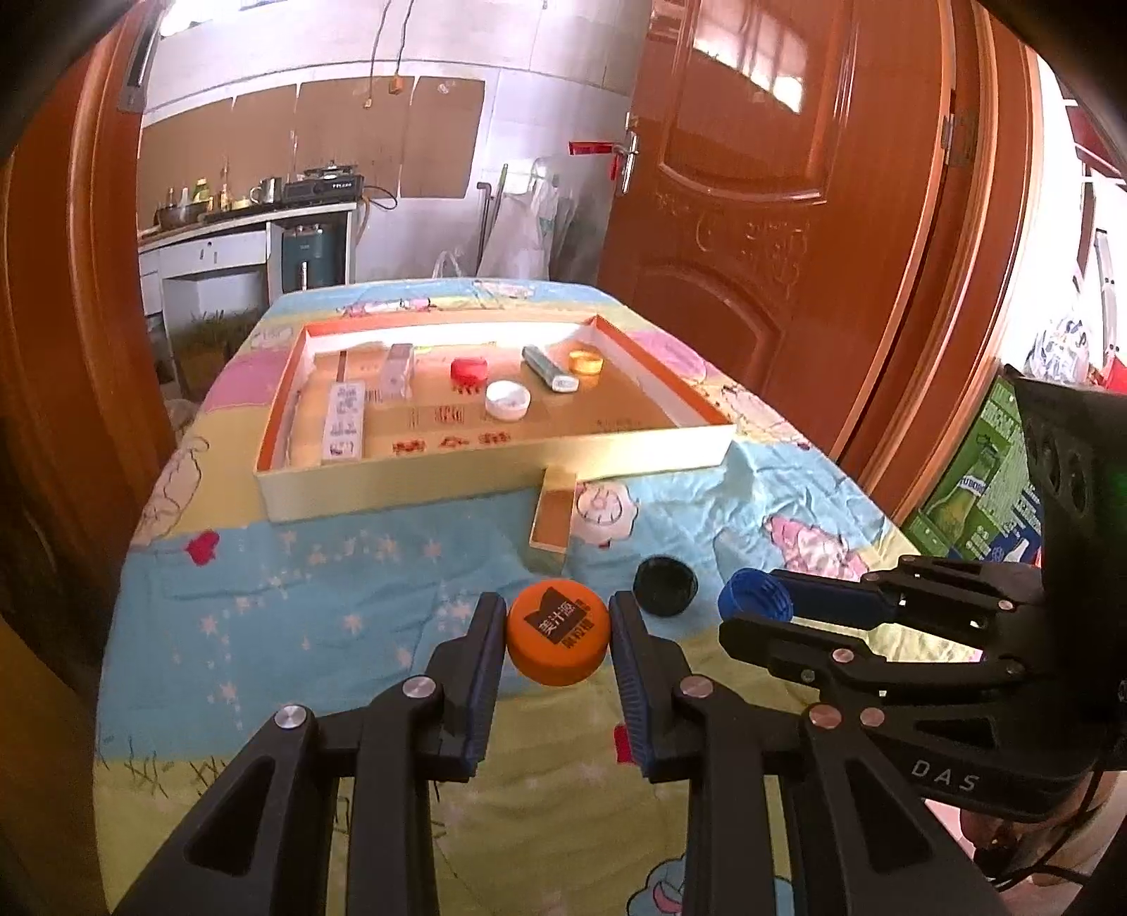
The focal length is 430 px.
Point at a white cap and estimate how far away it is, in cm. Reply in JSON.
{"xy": [506, 399], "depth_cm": 29.6}
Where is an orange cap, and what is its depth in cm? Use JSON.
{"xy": [557, 628], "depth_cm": 11.5}
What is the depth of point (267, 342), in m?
0.363
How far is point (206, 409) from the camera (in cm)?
25.3
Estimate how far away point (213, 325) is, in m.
1.345
